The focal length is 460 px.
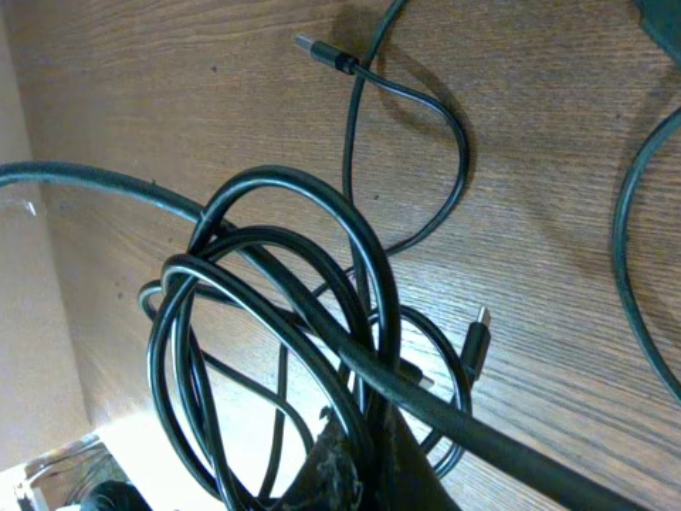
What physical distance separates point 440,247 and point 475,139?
46mm

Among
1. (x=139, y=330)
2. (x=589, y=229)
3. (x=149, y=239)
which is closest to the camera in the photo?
(x=589, y=229)

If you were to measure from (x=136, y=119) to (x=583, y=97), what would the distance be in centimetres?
35.5

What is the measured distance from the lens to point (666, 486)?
14.0 cm

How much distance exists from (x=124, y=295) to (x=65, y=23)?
27.9 cm

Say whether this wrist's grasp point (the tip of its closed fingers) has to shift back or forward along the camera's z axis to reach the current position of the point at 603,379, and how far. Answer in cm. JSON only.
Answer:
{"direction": "forward", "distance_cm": 5.3}

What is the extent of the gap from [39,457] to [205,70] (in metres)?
0.78

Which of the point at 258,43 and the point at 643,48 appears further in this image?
the point at 258,43

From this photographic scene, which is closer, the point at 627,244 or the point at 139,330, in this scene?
the point at 627,244

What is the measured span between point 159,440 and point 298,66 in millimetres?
471

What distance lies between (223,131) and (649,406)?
10.31 inches

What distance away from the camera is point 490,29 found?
152 mm

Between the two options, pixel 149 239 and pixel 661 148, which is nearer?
pixel 661 148

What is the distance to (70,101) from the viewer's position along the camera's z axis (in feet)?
1.67

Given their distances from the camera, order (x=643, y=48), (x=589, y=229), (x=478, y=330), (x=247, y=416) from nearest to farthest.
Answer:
(x=643, y=48), (x=589, y=229), (x=478, y=330), (x=247, y=416)

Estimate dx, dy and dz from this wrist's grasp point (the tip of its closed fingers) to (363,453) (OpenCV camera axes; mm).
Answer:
(-3, -3, -22)

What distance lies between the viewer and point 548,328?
159mm

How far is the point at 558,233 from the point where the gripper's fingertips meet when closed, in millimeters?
96

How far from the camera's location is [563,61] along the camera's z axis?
0.448ft

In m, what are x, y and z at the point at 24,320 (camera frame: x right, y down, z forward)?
(-0.480, 0.099, 0.733)

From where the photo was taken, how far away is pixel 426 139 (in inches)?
7.11

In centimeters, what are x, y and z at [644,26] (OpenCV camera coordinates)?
(8.2, -6.2, 11.7)

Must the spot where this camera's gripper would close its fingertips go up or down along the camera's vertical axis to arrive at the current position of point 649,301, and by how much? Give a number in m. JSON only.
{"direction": "up", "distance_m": 0.021}

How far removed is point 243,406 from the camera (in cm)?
35.7

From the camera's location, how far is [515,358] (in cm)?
17.2

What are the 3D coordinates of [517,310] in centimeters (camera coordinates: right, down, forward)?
(6.6, 2.0, 16.7)

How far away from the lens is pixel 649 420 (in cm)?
14.0
